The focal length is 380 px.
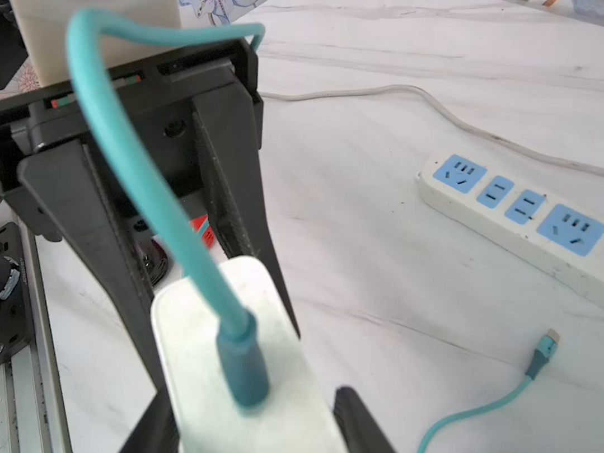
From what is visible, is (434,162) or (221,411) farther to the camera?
(434,162)

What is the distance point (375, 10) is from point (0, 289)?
2.110ft

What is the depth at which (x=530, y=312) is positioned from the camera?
1.050ft

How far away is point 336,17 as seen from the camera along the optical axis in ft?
2.029

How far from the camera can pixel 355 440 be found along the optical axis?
8.1 centimetres

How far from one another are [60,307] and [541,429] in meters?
0.452

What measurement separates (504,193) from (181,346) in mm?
331

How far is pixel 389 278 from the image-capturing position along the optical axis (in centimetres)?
35.5

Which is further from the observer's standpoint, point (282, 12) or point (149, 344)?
point (282, 12)

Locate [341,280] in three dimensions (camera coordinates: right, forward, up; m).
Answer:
(0.034, 0.362, -0.045)

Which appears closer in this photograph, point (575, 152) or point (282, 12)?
point (575, 152)

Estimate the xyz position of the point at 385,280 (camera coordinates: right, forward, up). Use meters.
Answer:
(0.072, 0.354, -0.044)

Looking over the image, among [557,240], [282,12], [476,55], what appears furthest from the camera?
[282,12]

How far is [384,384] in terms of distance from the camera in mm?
309

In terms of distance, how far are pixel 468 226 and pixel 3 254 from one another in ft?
1.813

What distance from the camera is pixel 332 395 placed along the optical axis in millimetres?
310

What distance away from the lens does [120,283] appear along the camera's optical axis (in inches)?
3.88

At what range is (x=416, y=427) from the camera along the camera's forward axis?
290mm

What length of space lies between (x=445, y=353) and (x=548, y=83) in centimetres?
31.7

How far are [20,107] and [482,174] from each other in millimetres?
355

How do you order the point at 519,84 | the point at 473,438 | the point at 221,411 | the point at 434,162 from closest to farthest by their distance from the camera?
the point at 221,411 → the point at 473,438 → the point at 434,162 → the point at 519,84

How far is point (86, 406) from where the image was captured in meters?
0.340

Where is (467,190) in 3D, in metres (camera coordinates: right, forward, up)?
(0.144, 0.355, 0.032)
